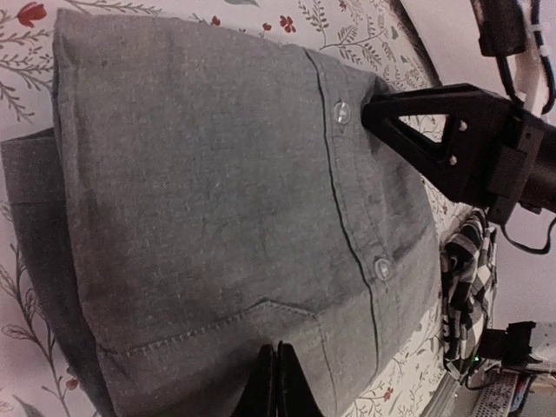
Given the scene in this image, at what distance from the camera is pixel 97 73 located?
0.270 ft

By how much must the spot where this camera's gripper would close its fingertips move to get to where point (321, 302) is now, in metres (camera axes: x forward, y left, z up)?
(0.034, -0.021, 0.008)

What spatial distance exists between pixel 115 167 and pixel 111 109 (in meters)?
0.02

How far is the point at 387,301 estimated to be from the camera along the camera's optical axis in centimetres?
15.2

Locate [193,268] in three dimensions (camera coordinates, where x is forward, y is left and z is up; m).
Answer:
(0.101, 0.029, -0.023)

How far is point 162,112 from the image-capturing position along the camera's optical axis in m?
0.10

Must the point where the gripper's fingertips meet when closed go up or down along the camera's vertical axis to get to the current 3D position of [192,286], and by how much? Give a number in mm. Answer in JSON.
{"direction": "up", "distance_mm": 23}

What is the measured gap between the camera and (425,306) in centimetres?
19.7

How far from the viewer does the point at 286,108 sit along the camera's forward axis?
5.07 inches

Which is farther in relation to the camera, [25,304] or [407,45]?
[407,45]

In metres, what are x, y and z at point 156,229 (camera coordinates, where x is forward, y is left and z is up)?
(0.094, 0.040, -0.008)

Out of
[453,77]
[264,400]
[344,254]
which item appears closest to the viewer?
[264,400]

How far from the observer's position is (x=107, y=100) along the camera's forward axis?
0.09 m

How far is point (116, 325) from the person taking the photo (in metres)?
0.09

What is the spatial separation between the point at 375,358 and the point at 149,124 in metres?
0.16

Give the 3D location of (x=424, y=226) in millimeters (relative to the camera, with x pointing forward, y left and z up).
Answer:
(202, -111, -16)

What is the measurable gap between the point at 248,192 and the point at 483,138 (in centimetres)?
12.7

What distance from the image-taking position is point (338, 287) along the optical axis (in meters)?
0.13

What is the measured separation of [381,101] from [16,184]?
189 millimetres

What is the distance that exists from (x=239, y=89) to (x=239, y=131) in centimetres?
1.8

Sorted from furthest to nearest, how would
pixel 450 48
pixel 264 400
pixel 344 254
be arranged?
pixel 450 48, pixel 344 254, pixel 264 400

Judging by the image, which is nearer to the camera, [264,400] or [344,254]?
[264,400]

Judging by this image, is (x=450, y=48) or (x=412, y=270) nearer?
(x=412, y=270)

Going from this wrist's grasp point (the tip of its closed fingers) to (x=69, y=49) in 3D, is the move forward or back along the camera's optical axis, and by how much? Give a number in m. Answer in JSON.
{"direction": "back", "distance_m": 0.019}

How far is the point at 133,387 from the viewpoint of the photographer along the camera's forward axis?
0.08m

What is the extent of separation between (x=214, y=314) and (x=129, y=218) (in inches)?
1.82

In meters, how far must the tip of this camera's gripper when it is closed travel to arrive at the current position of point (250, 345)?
0.02
